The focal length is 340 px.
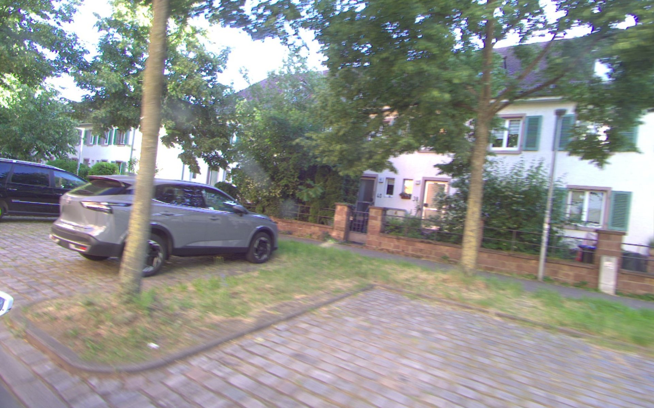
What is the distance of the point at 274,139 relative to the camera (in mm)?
14407

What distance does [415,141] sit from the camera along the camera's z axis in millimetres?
6433

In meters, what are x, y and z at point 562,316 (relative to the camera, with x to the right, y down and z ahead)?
(3.79, 1.60, 5.44)

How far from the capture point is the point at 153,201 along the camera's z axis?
12.2 feet

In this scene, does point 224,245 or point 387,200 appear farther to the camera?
point 387,200

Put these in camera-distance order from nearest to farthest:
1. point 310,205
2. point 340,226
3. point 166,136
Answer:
point 166,136 → point 340,226 → point 310,205

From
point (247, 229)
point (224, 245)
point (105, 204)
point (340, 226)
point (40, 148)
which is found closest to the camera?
point (105, 204)

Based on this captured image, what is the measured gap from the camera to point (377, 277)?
7126 mm

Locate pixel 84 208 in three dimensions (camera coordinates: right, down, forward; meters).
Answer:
(-3.71, -0.07, 5.12)

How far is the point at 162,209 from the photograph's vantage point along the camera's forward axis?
18.6 feet

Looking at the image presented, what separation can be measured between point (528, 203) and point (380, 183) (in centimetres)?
719

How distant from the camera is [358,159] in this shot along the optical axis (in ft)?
28.7

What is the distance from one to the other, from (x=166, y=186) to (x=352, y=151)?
4.33 metres

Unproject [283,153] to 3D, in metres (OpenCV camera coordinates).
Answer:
(-2.05, -2.62, 15.38)

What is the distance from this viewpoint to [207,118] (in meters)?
14.6

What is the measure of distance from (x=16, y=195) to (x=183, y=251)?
7303 millimetres

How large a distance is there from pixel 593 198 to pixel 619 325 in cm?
891

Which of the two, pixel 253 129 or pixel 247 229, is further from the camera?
pixel 253 129

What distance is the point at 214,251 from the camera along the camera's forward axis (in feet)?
21.4

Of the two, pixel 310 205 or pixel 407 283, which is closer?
pixel 407 283

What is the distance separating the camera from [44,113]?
20.2 meters

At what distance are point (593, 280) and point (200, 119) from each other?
15.0 meters

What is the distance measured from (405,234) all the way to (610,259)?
5867 mm
